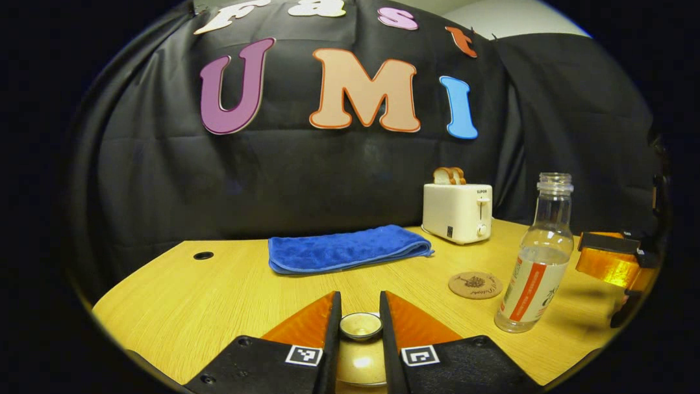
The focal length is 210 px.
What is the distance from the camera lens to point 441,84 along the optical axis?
1.989ft

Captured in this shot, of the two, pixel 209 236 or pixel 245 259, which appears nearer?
pixel 245 259

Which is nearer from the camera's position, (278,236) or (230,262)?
(230,262)

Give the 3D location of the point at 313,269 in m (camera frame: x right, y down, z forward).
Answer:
(-0.068, 0.148, 0.351)

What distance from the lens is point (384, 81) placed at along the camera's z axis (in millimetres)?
558

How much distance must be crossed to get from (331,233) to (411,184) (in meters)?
0.297

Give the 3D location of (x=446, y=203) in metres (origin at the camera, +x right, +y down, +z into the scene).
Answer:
(0.257, 0.017, 0.512)

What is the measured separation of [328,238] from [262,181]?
0.833 ft

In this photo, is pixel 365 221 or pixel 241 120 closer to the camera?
pixel 241 120

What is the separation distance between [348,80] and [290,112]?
0.205m

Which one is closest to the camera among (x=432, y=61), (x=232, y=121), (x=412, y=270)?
(x=412, y=270)

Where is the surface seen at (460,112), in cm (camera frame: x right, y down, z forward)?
(39.9, -35.8, 62.5)

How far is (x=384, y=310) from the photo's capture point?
0.114m

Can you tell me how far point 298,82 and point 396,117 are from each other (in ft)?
1.040

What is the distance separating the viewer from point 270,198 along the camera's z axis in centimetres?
54.8

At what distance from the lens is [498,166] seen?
2.228ft

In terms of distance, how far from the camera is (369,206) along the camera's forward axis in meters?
0.611

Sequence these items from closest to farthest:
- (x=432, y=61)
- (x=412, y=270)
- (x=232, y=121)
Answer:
1. (x=412, y=270)
2. (x=232, y=121)
3. (x=432, y=61)

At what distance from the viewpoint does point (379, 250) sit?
1.361 feet

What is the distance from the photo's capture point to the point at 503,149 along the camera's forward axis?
0.683 m

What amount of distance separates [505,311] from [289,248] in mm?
420

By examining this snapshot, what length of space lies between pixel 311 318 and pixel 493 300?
26.7 centimetres

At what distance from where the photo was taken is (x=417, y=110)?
595mm
